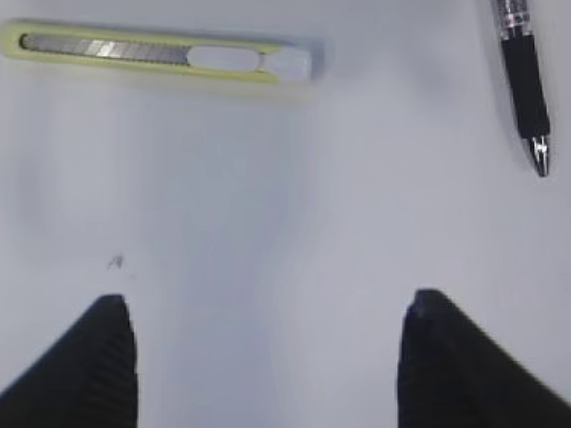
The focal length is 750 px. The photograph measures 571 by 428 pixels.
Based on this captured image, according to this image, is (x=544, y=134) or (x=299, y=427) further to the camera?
(x=299, y=427)

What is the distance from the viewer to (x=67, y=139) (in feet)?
1.01

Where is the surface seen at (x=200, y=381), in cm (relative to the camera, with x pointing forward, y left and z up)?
(32.1, 3.6, -7.0)

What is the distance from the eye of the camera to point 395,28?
0.948 ft

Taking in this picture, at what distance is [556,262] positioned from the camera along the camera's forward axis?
29.9 cm

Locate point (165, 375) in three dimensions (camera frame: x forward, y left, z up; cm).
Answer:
(32.2, 5.1, -6.8)

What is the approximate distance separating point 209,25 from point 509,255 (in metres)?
0.15

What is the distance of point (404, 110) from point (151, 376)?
0.505 feet

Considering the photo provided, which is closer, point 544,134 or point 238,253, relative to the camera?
point 544,134

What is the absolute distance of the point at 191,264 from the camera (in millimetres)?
313

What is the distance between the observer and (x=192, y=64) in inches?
11.32

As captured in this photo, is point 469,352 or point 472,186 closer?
point 469,352

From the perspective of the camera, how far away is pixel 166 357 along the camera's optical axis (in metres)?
0.32

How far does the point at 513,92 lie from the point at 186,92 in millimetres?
128

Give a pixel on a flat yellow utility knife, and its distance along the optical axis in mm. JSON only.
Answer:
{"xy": [160, 57], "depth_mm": 291}

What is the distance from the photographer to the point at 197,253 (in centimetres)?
31.2

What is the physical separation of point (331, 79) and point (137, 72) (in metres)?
0.08

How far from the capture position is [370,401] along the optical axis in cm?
31.6
